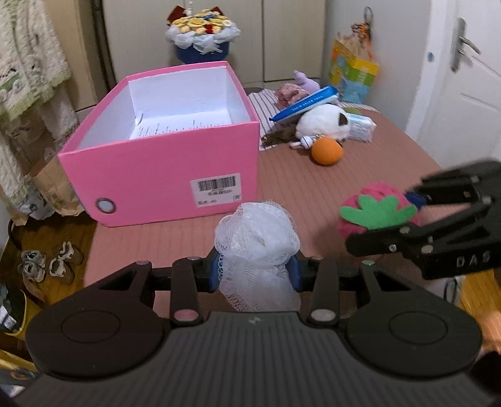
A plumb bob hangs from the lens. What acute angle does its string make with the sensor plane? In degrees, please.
47°
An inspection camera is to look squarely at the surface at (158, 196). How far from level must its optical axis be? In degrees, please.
1°
